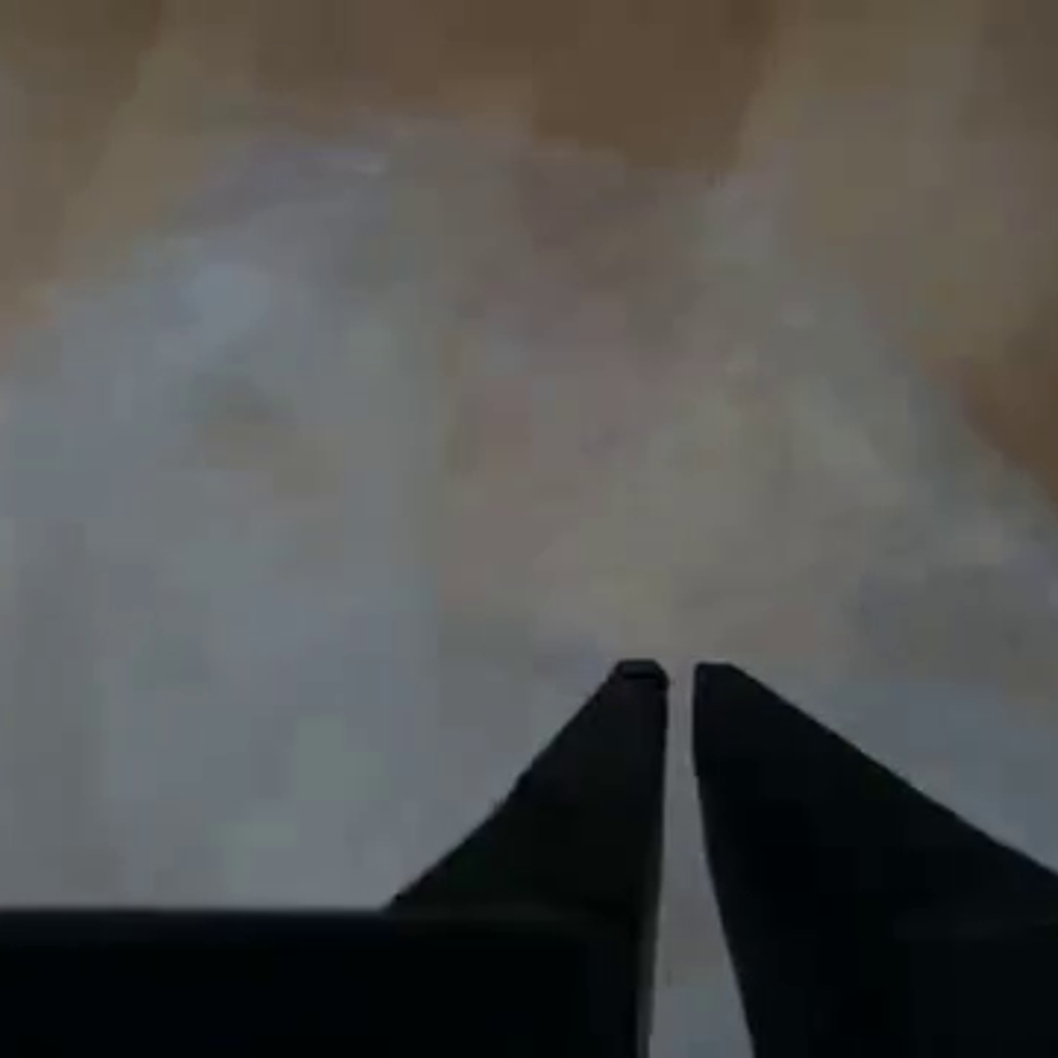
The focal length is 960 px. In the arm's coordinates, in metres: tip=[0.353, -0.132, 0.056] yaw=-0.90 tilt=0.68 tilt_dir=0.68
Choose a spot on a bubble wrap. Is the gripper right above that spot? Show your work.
Bubble wrap: pixel (650, 636)
Going straight down, the gripper lands at: (652, 751)
Gap right in the image ~ 0.001 m
Gap up in the image ~ 0.020 m
Image right, in the arm's axes = (cos(yaw), sin(yaw)) = (cos(-0.90), sin(-0.90)) = (0.622, -0.783)
Image up, in the arm's axes = (-sin(yaw), cos(yaw)) = (0.783, 0.622)
Move = gap right * image right + gap up * image up = 0.001 * (0.622, -0.783) + 0.020 * (0.783, 0.622) = (0.016, 0.012) m
Target = tip + move = (0.353, -0.132) + (0.016, 0.012) = (0.369, -0.120) m
Distance to move = sqrt(0.016**2 + 0.012**2) = 0.02000 m
Lined up (within 0.02 m)? 0.02000 >= 0.02, so no
